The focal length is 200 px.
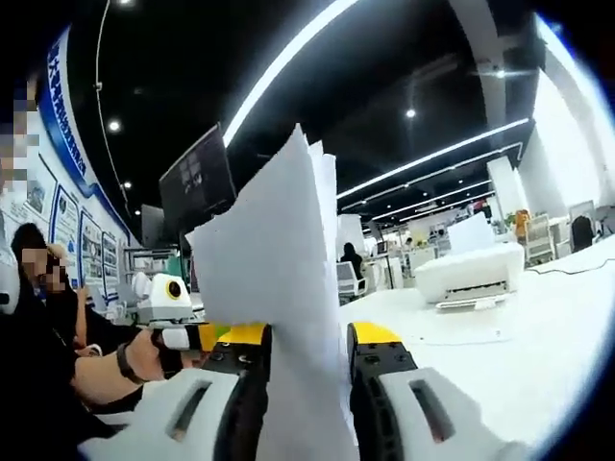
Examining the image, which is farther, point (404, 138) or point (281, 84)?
point (404, 138)

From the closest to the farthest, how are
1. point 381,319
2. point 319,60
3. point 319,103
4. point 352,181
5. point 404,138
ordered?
1. point 381,319
2. point 319,60
3. point 319,103
4. point 404,138
5. point 352,181

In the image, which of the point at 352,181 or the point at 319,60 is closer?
the point at 319,60

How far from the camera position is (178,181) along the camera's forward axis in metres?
0.855

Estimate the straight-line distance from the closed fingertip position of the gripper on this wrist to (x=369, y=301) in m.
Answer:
0.911

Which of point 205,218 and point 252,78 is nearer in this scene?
point 205,218

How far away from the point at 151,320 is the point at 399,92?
3.126m

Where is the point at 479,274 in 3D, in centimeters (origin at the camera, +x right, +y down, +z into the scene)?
(56.7, 13.6, 48.5)

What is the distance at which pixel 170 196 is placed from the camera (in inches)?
35.65

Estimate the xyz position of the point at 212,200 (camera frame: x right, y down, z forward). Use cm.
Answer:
(-39.3, -13.7, 76.3)

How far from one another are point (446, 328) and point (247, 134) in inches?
121.55

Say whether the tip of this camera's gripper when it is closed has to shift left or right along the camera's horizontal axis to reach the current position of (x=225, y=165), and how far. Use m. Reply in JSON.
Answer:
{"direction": "left", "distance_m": 0.332}

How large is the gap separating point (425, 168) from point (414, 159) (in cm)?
102.2

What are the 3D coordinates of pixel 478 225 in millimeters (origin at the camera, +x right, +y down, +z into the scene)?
(769, -37, 678)

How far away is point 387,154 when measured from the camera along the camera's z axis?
3.559 m

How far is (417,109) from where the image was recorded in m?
2.367

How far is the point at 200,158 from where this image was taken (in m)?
0.762

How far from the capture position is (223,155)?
0.706 meters

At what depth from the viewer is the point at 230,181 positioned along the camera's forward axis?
711 mm

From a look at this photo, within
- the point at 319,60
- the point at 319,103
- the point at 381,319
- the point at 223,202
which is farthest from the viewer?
the point at 319,103

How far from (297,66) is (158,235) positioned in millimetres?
2189

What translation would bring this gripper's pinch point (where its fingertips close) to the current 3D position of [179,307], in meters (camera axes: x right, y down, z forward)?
(-0.184, 0.044, 0.090)

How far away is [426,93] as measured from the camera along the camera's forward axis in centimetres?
201.1

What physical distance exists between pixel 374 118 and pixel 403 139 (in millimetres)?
886

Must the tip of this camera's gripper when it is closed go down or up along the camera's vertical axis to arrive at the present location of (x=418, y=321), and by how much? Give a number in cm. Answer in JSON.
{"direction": "down", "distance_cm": 21.1}

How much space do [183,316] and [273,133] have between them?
2982mm

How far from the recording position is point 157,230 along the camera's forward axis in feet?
4.323
